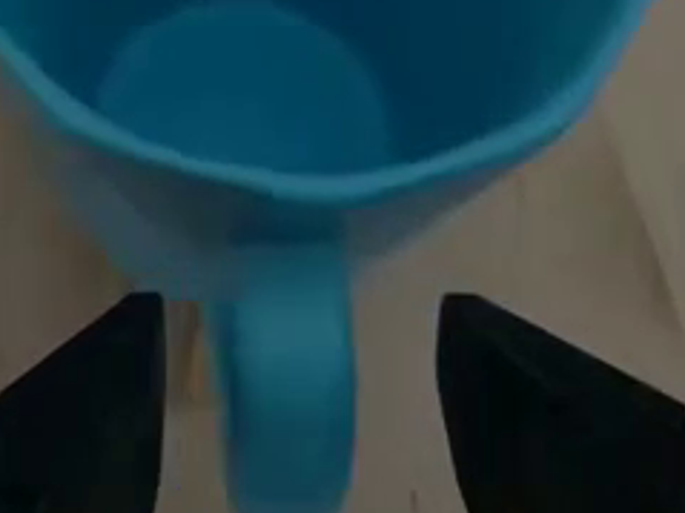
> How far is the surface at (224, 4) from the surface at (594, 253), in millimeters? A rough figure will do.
94 mm
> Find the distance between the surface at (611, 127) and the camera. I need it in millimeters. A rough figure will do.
213 mm
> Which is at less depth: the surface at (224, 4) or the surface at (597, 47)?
the surface at (597, 47)
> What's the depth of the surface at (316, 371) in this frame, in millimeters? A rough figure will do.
100 mm
